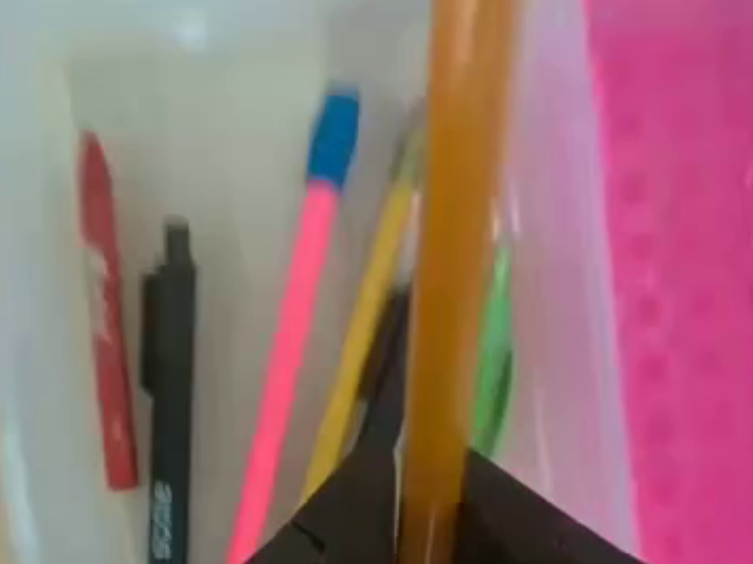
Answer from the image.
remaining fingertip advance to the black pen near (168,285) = 7.1 centimetres
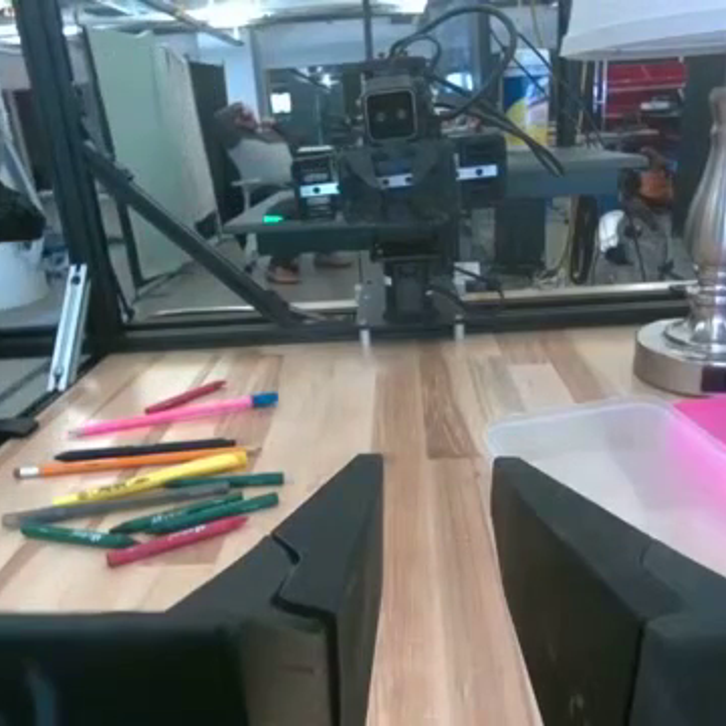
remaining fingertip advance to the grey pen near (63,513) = 28.7 centimetres
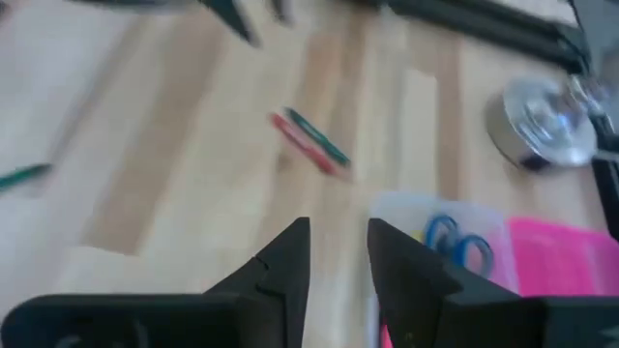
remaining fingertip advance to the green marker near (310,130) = 23.6 centimetres
